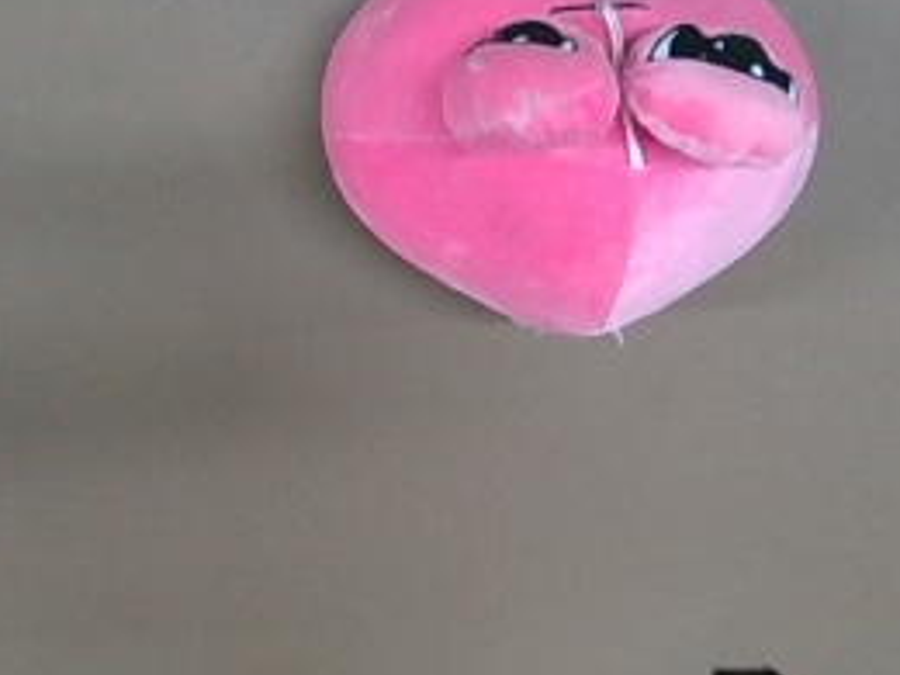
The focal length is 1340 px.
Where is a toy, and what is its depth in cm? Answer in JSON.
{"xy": [565, 109], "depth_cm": 38.8}
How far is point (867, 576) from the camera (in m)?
0.620
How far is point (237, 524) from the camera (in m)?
0.622
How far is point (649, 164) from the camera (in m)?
0.432
